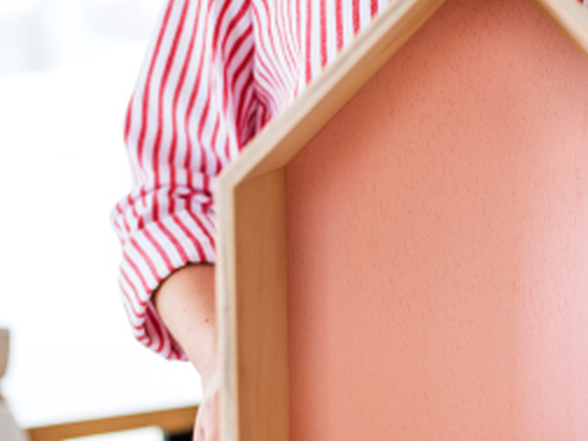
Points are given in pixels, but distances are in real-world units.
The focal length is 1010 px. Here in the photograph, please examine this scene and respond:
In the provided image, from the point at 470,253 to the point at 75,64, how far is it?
2.18 metres

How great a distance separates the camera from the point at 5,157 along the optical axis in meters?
2.64

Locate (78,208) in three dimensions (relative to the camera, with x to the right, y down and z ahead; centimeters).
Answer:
(-55, -3, 275)

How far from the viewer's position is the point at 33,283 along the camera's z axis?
108 inches

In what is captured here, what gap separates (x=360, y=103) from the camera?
59 centimetres

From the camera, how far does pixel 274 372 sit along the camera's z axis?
56cm

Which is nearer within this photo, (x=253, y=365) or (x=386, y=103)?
(x=253, y=365)

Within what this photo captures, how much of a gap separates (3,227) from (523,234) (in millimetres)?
2265

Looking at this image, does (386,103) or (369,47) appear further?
(386,103)

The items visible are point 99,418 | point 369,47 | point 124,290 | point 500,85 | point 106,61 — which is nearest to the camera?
point 369,47

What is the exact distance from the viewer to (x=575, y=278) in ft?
1.90

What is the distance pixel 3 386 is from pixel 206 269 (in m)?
1.23

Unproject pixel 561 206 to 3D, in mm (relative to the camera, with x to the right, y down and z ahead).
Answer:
(156, -8, 581)

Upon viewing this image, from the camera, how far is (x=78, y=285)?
2792mm

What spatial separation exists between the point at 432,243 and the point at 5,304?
228 centimetres

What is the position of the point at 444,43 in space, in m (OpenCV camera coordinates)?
(0.09, -0.10, 0.59)

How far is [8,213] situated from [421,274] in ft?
7.31

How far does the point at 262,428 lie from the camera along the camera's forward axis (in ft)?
1.69

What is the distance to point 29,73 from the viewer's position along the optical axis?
2584 mm

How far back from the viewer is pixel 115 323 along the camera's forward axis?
2864 mm

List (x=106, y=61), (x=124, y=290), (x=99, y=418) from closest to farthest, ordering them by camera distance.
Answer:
(x=124, y=290), (x=99, y=418), (x=106, y=61)

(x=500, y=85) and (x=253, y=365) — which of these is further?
(x=500, y=85)

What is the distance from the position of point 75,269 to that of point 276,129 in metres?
2.40
